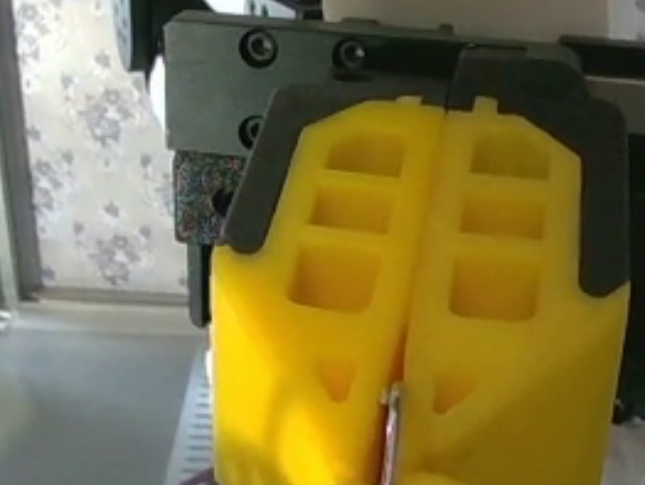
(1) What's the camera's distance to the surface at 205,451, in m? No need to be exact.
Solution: 0.67
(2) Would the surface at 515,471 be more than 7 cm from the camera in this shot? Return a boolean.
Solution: True
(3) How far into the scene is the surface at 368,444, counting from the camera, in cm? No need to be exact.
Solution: 10
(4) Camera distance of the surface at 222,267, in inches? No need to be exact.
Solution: 5
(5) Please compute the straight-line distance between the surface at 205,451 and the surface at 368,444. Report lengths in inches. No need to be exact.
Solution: 23
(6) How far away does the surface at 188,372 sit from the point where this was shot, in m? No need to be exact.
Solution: 0.75
